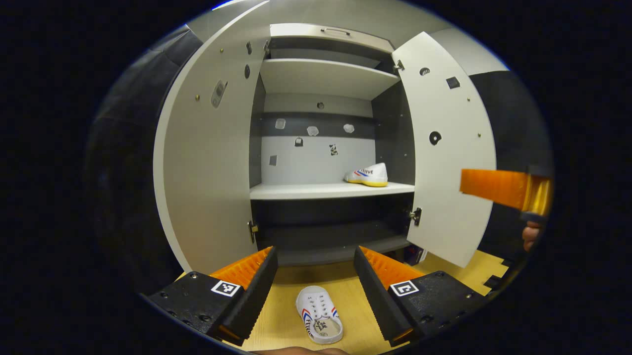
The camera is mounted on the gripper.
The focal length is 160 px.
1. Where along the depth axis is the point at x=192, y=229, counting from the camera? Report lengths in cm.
10.7 centimetres from the camera.
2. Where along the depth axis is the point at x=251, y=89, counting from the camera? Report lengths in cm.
The depth is 27.4 centimetres.
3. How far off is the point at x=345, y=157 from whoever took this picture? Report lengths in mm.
The camera is 647 millimetres from the point at x=345, y=157.
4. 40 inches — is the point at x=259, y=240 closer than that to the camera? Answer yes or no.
yes
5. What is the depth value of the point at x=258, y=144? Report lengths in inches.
The depth is 19.8 inches.
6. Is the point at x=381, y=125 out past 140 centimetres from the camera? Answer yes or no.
no
